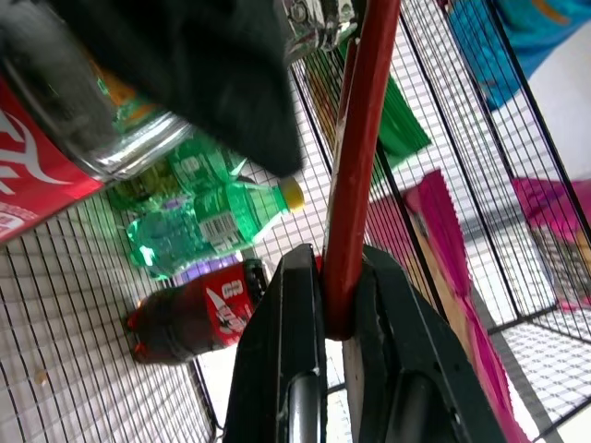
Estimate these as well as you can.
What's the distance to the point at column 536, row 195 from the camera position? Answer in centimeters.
I'd say 37.0 centimeters.

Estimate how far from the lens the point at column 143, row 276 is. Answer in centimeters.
The depth is 32.8 centimeters.

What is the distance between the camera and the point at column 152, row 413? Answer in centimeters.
Roughly 26.8 centimeters from the viewpoint.

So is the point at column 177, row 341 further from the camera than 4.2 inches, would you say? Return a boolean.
true

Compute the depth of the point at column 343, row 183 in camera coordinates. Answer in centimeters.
7.5 centimeters, roughly.

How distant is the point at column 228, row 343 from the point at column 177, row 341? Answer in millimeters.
Best guess: 36 millimeters.

